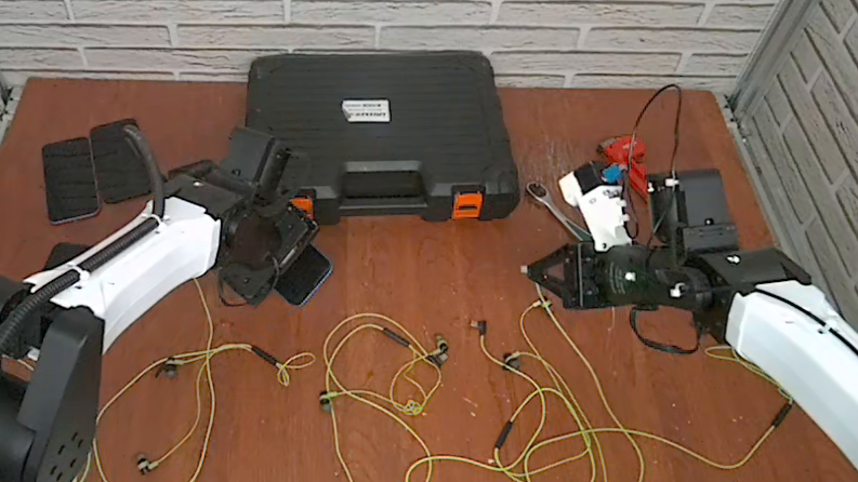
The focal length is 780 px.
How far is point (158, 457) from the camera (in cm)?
87.3
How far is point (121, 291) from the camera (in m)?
0.55
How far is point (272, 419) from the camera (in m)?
0.91
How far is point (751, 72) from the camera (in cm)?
120.9
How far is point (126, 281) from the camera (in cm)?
55.6
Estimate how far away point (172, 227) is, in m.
0.63
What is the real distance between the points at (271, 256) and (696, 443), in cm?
53.2
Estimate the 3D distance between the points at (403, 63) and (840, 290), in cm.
66.9
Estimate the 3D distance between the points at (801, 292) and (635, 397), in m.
0.38
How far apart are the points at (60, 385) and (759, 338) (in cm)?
49.2
